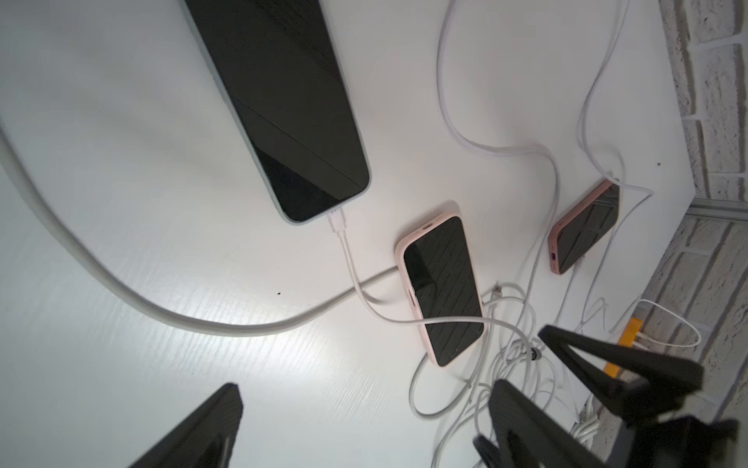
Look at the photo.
> Side of the pink-cased phone seen at column 432, row 225 with respect to the end effector: left or right?
right
> Range to the pink-cased phone seen at column 432, row 225? (in inches)
~9.5 inches
